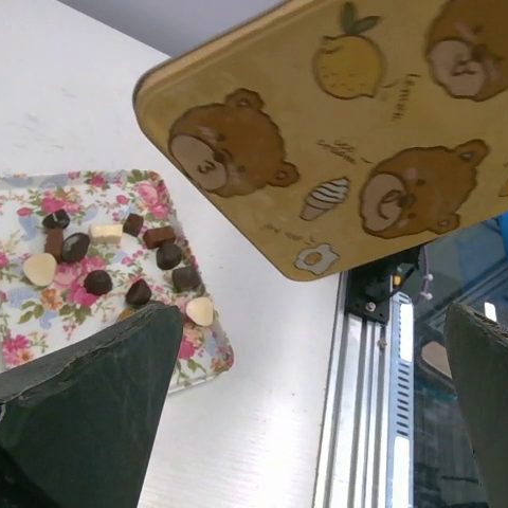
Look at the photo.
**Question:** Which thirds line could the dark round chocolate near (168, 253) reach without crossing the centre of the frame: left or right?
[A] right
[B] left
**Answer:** [B]

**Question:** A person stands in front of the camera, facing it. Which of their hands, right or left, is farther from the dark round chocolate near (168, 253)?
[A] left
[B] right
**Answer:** [A]

